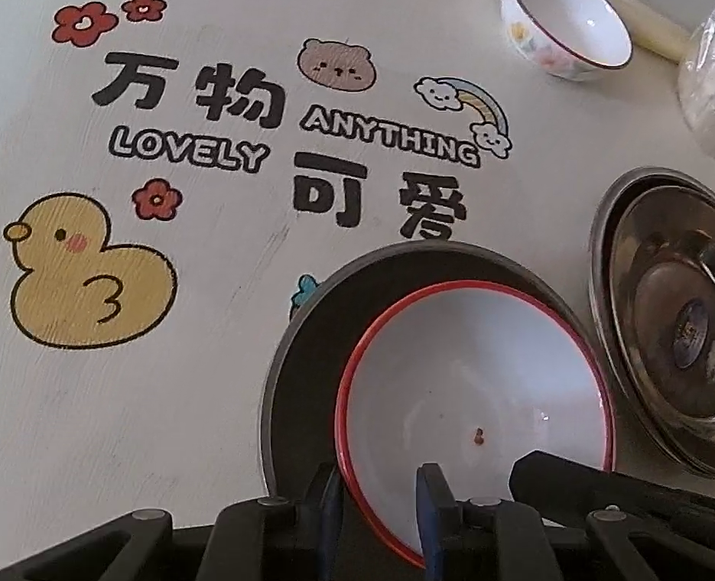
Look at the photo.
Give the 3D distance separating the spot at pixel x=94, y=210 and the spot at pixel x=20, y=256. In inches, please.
I get 1.3 in.
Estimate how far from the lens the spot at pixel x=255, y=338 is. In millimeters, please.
Approximately 209 mm.
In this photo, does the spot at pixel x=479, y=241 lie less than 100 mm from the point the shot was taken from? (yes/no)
no
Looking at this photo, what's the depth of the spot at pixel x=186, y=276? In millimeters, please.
Around 208 mm.
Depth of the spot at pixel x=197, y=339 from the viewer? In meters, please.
Looks like 0.202 m.
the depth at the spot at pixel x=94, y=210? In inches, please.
Somewhere near 8.0 in.
